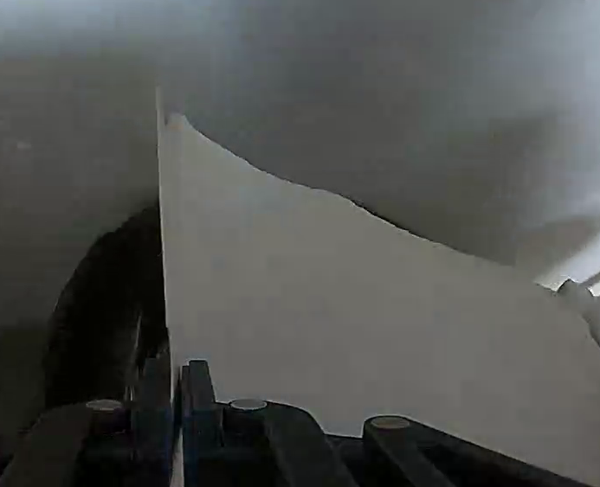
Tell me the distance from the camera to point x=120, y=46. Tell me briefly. Approximately 264 mm.
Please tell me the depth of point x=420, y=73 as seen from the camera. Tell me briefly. Somewhere near 323 mm.
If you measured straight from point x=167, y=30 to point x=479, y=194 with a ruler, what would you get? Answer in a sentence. I'd say 277 mm.
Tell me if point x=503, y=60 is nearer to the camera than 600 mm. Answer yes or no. Yes
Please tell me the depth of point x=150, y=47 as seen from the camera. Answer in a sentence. Its depth is about 269 mm.
